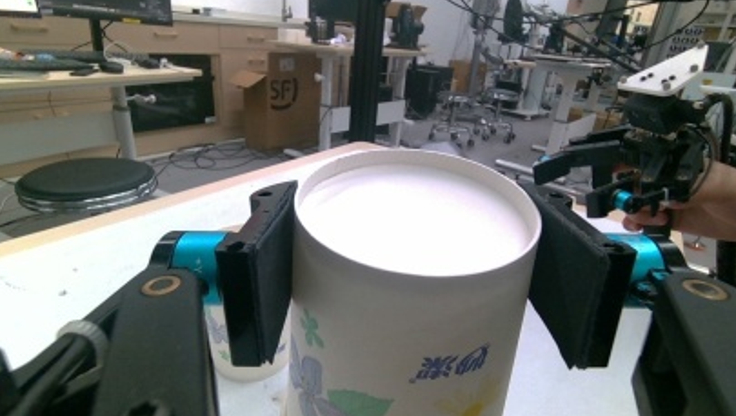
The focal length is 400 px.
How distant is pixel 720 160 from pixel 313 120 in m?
2.705

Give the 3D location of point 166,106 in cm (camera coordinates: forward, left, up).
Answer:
(256.4, 131.3, 66.4)

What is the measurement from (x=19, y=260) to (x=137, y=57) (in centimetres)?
157.7

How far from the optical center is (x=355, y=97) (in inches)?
59.07

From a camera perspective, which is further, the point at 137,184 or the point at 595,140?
the point at 137,184

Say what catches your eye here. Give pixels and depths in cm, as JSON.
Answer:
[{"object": "white table", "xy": [68, 262], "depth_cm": 35.1}]

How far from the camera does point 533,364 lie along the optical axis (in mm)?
282

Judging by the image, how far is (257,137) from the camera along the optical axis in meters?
2.720

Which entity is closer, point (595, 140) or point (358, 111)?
point (595, 140)

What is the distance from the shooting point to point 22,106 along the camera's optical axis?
1708mm

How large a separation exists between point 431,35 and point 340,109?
2840 mm

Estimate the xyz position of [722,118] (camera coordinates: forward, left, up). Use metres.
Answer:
(0.342, -0.313, 0.079)

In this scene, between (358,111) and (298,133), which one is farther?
(298,133)

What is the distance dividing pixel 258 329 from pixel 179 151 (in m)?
2.871

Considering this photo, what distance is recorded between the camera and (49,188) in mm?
978

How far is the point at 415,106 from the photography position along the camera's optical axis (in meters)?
4.356

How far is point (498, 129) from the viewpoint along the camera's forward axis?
3908 millimetres

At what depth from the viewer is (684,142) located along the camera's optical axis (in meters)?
0.320
